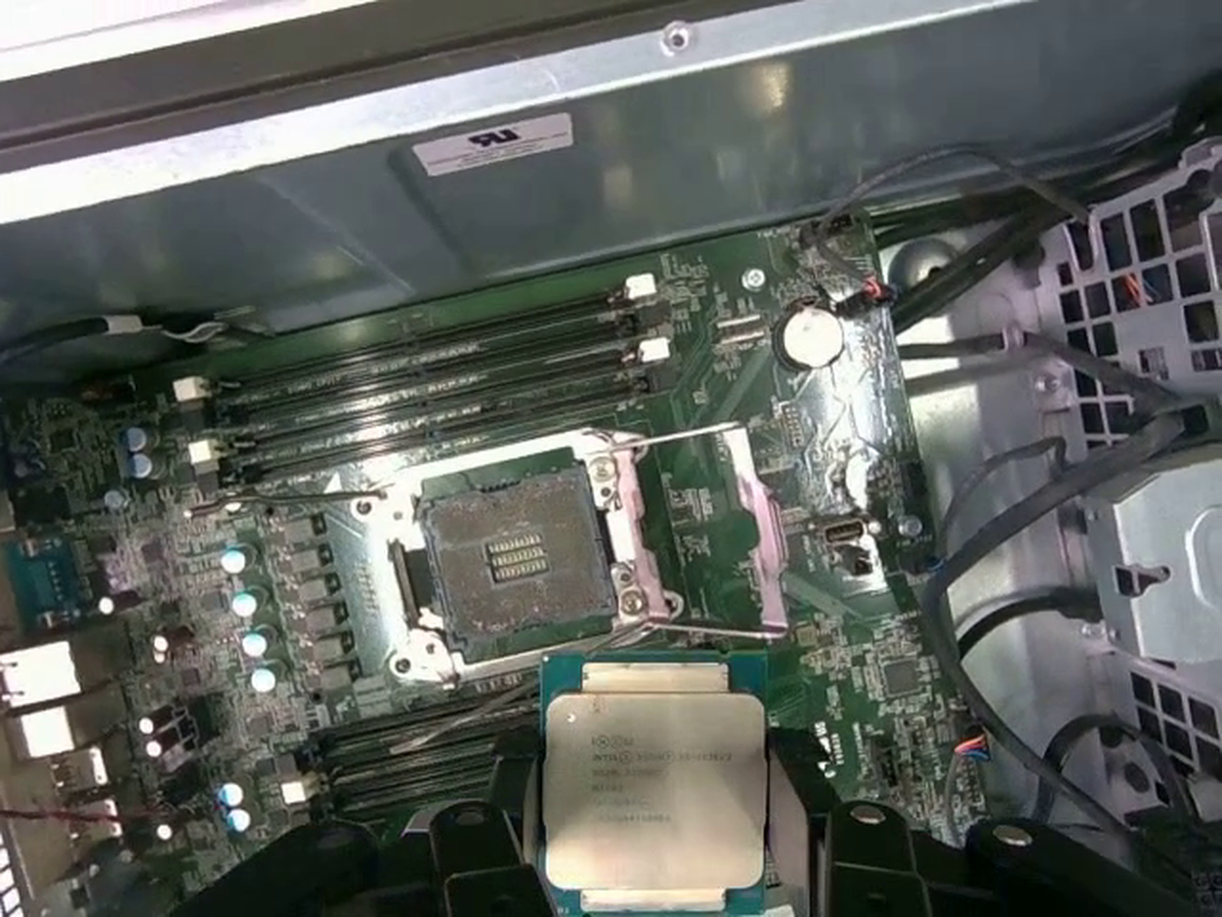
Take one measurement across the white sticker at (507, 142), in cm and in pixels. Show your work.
Real span ~ 3.0 cm
Endpoints: (419, 161), (572, 128)
Span in the image = sqrt((572 - 419)**2 + (161 - 128)**2) = 157 px
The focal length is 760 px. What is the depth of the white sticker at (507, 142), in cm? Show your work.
Distance from the camera = focal length * real span / span in the image = 760 * 3.0 / 157 = 14.5 cm
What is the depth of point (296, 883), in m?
0.09
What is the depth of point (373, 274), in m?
0.22
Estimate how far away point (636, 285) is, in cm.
24.2
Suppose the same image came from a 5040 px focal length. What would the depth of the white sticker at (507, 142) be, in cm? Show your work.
Distance from the camera = focal length * real span / span in the image = 5040 * 3.0 / 157 = 96.3 cm
